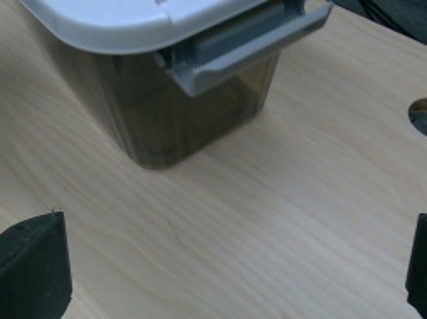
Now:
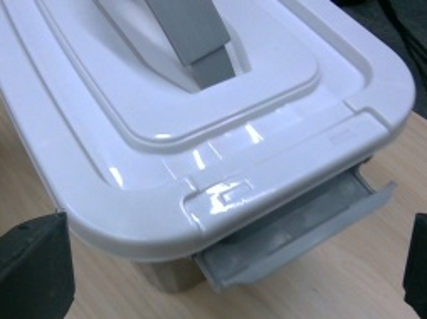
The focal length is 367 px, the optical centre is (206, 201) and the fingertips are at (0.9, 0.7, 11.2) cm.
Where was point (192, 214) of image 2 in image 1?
[164, 9]
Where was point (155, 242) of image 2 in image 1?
[130, 28]
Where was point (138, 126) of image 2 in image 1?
out of view
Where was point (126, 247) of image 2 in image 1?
[106, 34]
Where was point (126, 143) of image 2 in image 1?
out of view
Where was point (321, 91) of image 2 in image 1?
out of view
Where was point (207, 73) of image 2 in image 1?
out of view
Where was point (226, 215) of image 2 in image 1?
[190, 10]
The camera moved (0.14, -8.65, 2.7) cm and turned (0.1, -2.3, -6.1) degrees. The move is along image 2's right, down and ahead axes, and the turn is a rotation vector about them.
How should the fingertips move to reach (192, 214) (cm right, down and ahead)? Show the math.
Match in image 1: (164, 9)
Lens distortion: small
Corrected for the turn = (164, 9) rotated by (-0.1, 2.3, 6.1) degrees = (199, 8)
Shift in y = 8 - 214 = -206 px
Pixels from centre = 8 - 201 = -193 px
Depth = (focal length * move down - pixels from centre * move ahead) / shift = (367 * (-8.65) - (-193) * 2.7) / (-206) = (-3174.55 - (-521.1)) / (-206) = -2653.45 / (-206) = 12.9 cm
Right of the camera = (x - centre x) * depth / focal length = (192 - 206) * 12.9 / 367 = -0.5 cm
Down from the camera = (y - centre y) * depth / focal length = (214 - 201) * 12.9 / 367 = 0.5 cm
From the fingertips = (right, down, depth) - fingertips = (-0.5, 0.5, 12.9) - (0.9, 0.7, 11.2) = (-1.4, -0.2, 1.7) cm
Would closing now pinch that exact spot? no
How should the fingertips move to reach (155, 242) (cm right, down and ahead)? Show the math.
Match in image 1: (130, 28)
Lens distortion: small
Corrected for the turn = (130, 28) rotated by (-0.1, 2.3, 6.1) degrees = (164, 24)
Shift in y = 24 - 242 = -218 px
Pixels from centre = 24 - 201 = -177 px
Depth = (focal length * move down - pixels from centre * move ahead) / shift = (367 * (-8.65) - (-177) * 2.7) / (-218) = (-3174.55 - (-477.9)) / (-218) = -2696.65 / (-218) = 12.4 cm
Right of the camera = (x - centre x) * depth / focal length = (155 - 206) * 12.4 / 367 = -1.7 cm
Down from the camera = (y - centre y) * depth / focal length = (242 - 201) * 12.4 / 367 = 1.4 cm
From the fingertips = (right, down, depth) - fingertips = (-1.7, 1.4, 12.4) - (0.9, 0.7, 11.2) = (-2.6, 0.7, 1.2) cm
Would closing now pinch that exact spot? maybe
